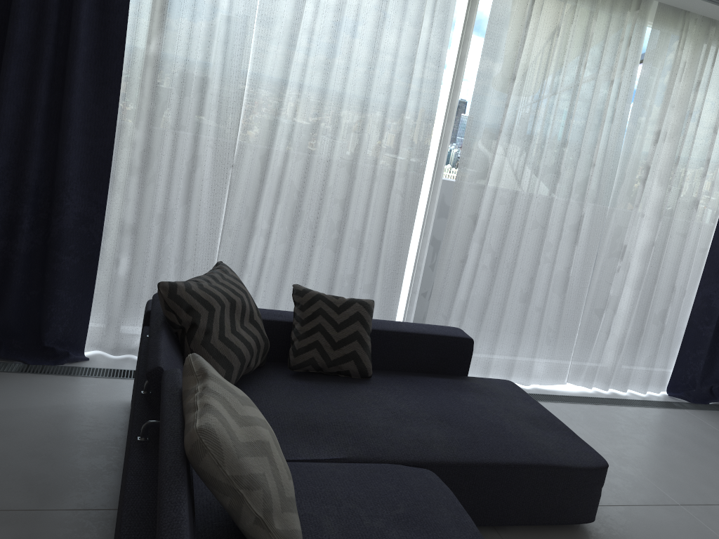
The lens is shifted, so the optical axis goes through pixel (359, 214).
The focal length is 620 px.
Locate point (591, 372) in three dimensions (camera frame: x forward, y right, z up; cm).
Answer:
(422, 158, -108)

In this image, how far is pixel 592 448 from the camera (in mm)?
2656

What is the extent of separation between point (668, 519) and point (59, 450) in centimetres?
260

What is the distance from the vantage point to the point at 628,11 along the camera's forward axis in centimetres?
377

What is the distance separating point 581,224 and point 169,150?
253 cm

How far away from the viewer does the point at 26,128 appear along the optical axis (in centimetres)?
296

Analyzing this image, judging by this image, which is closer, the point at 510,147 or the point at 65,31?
the point at 65,31

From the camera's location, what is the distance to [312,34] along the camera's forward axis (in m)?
3.32

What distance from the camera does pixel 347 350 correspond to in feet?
9.20

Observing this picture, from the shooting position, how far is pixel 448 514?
6.41 ft

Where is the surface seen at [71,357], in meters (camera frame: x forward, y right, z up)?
(3.16, -1.47, -0.73)

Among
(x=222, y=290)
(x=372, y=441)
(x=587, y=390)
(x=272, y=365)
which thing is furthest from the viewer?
(x=587, y=390)

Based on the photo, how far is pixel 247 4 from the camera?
321 cm

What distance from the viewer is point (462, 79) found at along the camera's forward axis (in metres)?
3.72

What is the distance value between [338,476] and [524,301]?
2.24 meters

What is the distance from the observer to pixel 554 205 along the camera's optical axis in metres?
3.95

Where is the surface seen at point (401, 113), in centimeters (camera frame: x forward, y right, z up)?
(352, 24, 57)

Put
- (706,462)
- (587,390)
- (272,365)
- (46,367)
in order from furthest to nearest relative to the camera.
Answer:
(587,390) → (706,462) → (46,367) → (272,365)

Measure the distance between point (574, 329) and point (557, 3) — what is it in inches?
81.7

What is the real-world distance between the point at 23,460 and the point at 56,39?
1875 millimetres

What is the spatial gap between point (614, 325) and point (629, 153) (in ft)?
3.88

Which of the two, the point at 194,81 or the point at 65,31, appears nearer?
the point at 65,31

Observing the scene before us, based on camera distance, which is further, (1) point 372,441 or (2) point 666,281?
(2) point 666,281
